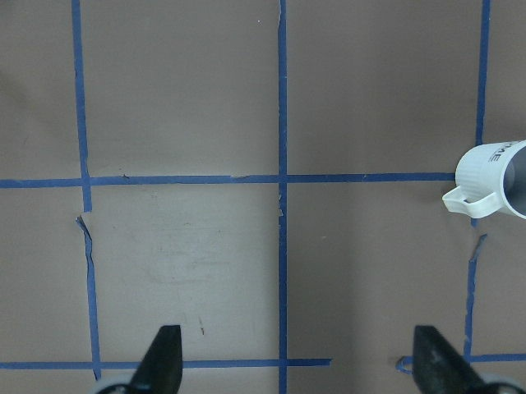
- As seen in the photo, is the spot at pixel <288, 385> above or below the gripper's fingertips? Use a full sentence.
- The spot at pixel <288, 385> appears below the gripper's fingertips in the photo.
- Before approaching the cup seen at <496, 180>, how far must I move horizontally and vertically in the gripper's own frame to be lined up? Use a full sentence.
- The in-plane displacement from the gripper axis to the cup seen at <496, 180> amounts to 21.9 cm right and 4.9 cm up.
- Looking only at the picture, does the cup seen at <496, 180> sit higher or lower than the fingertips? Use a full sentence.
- In the picture, the cup seen at <496, 180> appears higher than the fingertips.
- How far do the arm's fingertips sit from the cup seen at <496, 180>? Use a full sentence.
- From the end effector fingertips to the cup seen at <496, 180> it is 32.3 cm.
